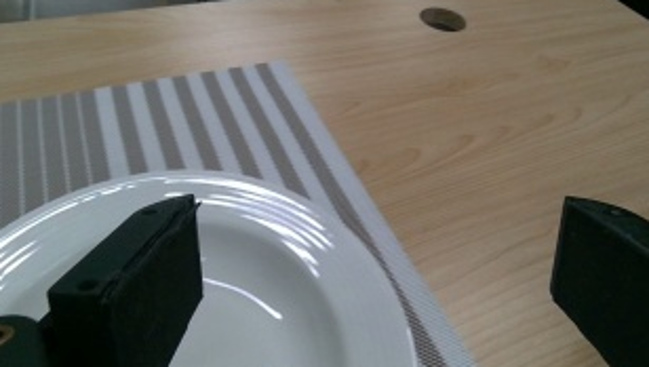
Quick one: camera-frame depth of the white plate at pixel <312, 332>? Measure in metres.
Its depth is about 0.216 m.
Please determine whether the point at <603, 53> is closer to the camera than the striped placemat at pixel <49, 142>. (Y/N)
N.
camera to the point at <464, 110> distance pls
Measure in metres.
Roughly 0.372 m from the viewpoint.
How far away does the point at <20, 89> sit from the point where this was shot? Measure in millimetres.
That's 343 mm.
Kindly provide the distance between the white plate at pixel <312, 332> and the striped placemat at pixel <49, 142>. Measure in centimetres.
Somewhere around 22.3 cm.
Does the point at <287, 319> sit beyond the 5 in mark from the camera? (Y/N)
Y.
